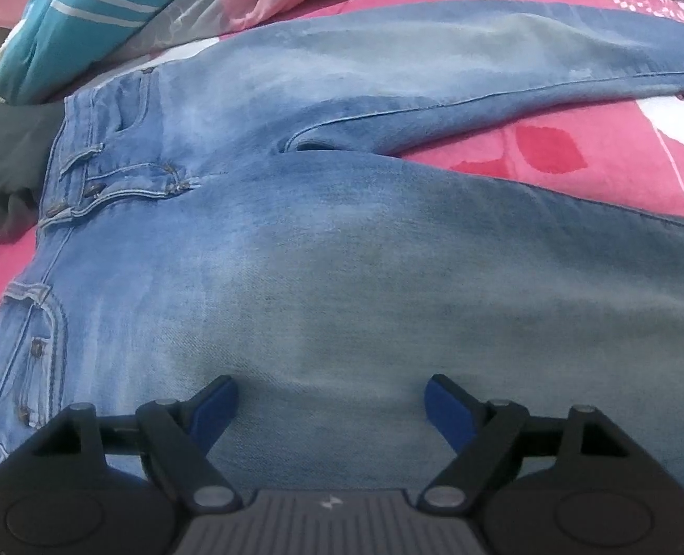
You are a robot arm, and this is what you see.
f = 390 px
Operator: Q: distance between the spot at [199, 380] and the spot at [623, 363] (cm)?
Robot: 18.8 cm
Operator: Can you tell how far the spot at [646, 135] is from the camera (cm)?
Robot: 20.6 cm
Operator: Determine whether the spot at [199, 380] is located at a distance greater than 8 cm from the camera. Write 1 for yes and 0 for no.
Robot: 1
Operator: Hey, which is nearer the camera, the spot at [371, 433] or the spot at [11, 299]?
Robot: the spot at [371, 433]
